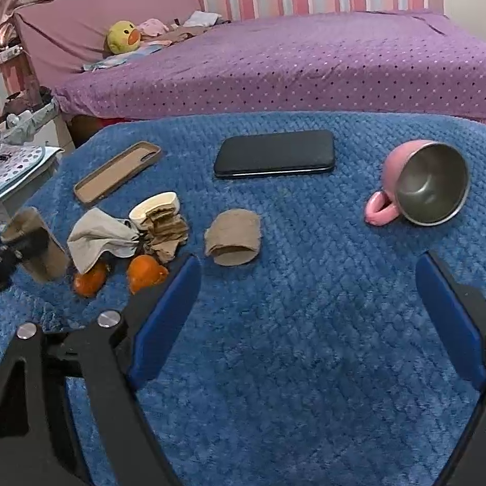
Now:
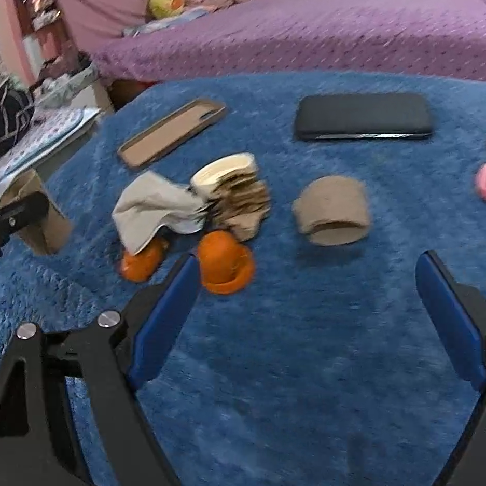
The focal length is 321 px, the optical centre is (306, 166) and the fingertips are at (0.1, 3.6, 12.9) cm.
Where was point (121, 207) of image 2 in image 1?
[73, 237]
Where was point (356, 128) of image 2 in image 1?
[267, 165]
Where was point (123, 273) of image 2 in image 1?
[76, 290]
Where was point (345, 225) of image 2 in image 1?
[239, 249]
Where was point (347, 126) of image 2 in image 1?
[259, 164]
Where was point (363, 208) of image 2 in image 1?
[257, 235]
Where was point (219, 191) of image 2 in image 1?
[145, 224]
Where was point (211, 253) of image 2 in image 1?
[137, 272]
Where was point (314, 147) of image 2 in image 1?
[230, 184]
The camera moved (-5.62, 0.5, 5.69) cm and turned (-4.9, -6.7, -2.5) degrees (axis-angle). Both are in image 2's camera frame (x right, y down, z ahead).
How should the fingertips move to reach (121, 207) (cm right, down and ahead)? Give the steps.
Same point in image 1: (73, 237)
Lens distortion: too large to triangulate
Depth by eye ≈ 23.7 cm
Right of the camera ≈ -15.6 cm
Down from the camera ≈ 3.4 cm
From the fingertips = (right, down, depth) - fingertips = (-15.6, 3.4, 23.7) - (0.1, 3.6, 12.9) = (-15.7, -0.2, 10.8) cm
Would closing now pinch that exact spot? no
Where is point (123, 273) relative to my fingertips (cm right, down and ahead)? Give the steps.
Same point in image 1: (76, 290)
Lens distortion: too large to triangulate
Depth by eye ≈ 21.5 cm
Right of the camera ≈ -14.6 cm
Down from the camera ≈ 8.5 cm
From the fingertips = (right, down, depth) - fingertips = (-14.6, 8.5, 21.5) - (0.1, 3.6, 12.9) = (-14.7, 4.9, 8.6) cm
Would closing now pinch that exact spot? no
